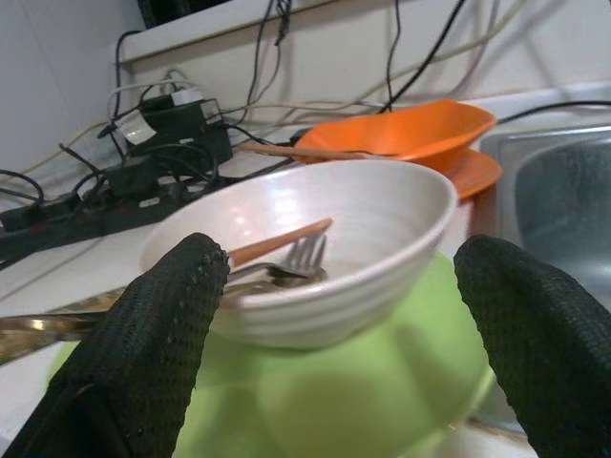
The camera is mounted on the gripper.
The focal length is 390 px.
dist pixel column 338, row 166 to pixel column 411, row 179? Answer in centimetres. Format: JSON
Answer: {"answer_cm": 5.9}
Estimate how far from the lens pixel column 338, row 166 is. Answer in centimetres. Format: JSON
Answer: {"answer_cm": 26.2}
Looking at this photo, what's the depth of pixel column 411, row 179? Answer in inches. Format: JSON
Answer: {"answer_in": 8.6}
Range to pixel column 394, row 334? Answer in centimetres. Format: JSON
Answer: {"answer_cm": 18.5}
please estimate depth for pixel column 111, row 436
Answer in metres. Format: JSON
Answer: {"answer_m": 0.056}
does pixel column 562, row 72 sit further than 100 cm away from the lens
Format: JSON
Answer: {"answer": false}
